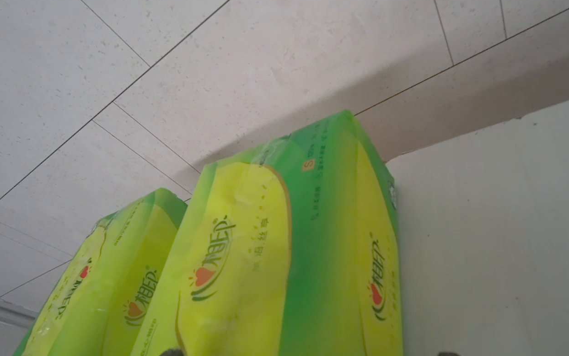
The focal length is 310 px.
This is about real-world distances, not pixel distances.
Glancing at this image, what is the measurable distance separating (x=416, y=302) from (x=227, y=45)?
0.218 metres

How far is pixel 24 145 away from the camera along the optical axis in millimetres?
361

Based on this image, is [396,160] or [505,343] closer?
[505,343]

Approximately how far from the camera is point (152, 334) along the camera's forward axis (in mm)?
127

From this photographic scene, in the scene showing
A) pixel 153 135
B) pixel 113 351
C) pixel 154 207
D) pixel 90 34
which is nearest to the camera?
pixel 113 351

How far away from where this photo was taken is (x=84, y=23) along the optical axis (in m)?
0.254

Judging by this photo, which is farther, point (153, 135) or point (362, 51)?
point (153, 135)

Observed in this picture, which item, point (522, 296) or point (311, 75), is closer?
point (522, 296)

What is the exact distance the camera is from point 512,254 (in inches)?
4.78

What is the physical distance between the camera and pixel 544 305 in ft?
0.346

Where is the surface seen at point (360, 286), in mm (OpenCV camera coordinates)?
(26, 35, 104)

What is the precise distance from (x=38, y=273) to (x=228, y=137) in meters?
0.536

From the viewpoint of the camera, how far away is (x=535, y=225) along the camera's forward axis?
0.399 feet

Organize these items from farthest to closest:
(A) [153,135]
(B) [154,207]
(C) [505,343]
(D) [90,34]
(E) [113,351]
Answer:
(A) [153,135] → (D) [90,34] → (B) [154,207] → (E) [113,351] → (C) [505,343]

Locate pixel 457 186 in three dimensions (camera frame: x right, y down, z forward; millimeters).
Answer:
(91, 5, 154)

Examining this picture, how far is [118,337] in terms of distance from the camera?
175 mm

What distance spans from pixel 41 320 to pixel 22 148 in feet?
0.777

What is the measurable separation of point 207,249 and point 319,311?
62 millimetres

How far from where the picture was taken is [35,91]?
1.007 feet

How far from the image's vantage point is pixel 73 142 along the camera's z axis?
1.152 ft

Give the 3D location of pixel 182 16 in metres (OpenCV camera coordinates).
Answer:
(-0.075, -0.112, 0.240)

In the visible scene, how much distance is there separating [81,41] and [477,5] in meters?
0.303

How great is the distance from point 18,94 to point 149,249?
0.749ft
